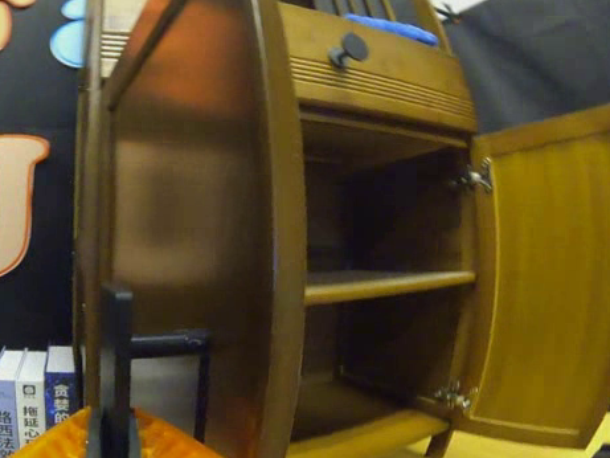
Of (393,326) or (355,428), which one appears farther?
(393,326)

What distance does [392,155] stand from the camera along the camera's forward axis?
0.719 metres

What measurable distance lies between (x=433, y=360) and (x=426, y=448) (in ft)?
0.664

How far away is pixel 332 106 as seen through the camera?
46.8 centimetres

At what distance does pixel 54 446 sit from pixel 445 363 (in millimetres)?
675

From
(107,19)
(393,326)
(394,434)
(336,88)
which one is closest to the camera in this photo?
(107,19)

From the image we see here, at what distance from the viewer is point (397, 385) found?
754 millimetres

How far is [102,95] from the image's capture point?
0.334 meters

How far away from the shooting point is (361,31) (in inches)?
20.38

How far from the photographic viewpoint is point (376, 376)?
2.659ft

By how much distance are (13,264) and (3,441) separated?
384 mm

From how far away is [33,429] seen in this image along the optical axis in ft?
1.253

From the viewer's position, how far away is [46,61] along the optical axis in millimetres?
616

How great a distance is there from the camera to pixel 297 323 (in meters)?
0.126

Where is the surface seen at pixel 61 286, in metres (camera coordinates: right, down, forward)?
(-0.425, 0.126, 0.659)

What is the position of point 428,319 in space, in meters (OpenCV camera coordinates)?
(0.227, 0.172, 0.709)

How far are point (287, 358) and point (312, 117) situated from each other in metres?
0.381

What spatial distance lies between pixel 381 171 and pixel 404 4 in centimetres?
80.6

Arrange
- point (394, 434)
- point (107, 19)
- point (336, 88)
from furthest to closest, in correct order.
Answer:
1. point (394, 434)
2. point (336, 88)
3. point (107, 19)

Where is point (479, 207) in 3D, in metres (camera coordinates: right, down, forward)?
(0.276, -0.030, 0.615)

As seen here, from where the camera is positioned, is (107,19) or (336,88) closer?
(107,19)

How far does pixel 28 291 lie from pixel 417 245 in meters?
0.699

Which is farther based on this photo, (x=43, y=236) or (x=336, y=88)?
(x=43, y=236)
